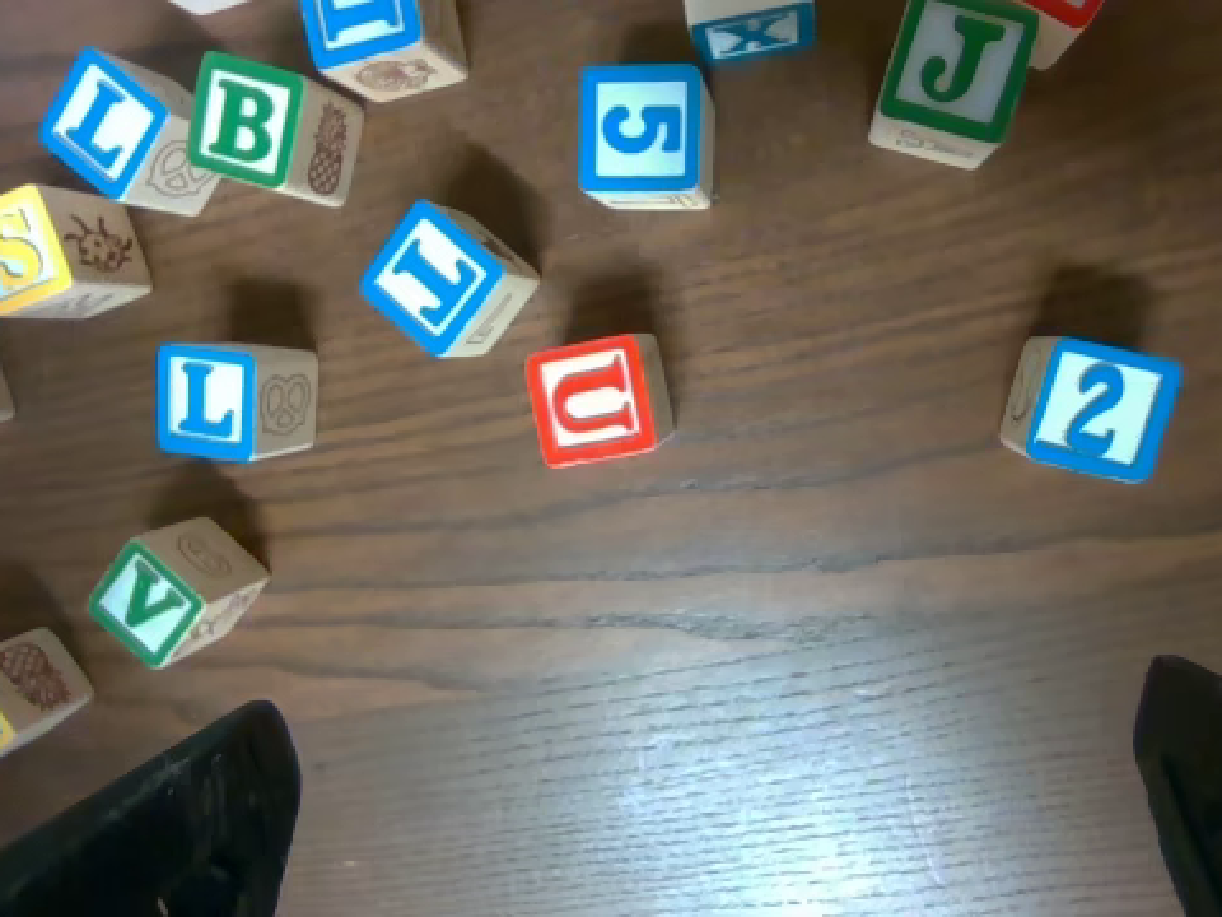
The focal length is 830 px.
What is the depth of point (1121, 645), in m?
0.230
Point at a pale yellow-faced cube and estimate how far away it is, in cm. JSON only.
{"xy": [47, 240], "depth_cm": 22.8}
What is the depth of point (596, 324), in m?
0.239
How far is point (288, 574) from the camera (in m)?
0.264
